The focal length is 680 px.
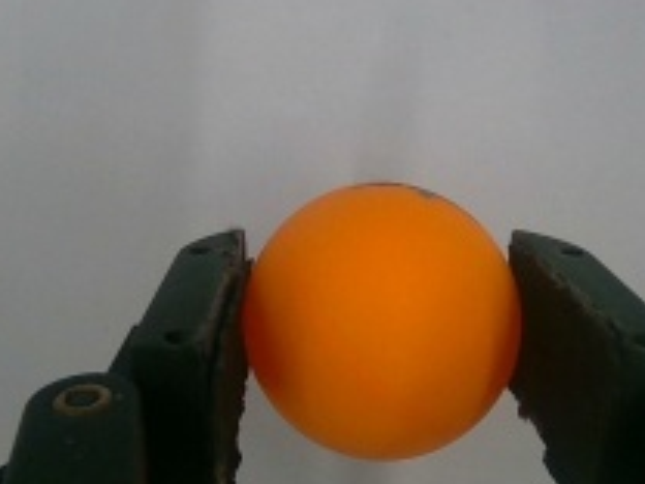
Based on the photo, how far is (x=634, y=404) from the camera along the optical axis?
0.064 metres

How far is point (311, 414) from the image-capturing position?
8.0 centimetres

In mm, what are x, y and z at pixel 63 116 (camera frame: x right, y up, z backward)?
(-63, 31, -163)

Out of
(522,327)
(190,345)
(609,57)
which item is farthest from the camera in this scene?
(609,57)

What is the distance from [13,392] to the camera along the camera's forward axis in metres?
0.163

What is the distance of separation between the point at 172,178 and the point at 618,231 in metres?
0.106

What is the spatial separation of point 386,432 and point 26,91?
0.131 m

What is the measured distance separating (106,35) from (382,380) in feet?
0.407

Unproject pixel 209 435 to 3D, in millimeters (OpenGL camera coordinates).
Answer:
(-11, -20, -68)

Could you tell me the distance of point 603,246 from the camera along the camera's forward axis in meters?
0.156

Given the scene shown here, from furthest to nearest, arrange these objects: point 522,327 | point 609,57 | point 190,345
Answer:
point 609,57, point 522,327, point 190,345

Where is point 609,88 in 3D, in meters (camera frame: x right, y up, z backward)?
(0.067, 0.036, -0.157)

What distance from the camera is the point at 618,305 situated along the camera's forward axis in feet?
0.240

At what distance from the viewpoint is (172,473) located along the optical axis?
7.0 cm

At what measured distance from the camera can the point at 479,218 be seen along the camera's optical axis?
0.158 meters

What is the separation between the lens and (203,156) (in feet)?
0.530

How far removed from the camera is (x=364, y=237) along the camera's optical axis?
3.08 inches

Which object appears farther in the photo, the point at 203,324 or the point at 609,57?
the point at 609,57

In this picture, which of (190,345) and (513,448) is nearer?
(190,345)

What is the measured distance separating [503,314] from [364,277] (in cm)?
1.9

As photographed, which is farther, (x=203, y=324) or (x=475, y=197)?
(x=475, y=197)

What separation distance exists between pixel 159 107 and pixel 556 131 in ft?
0.309
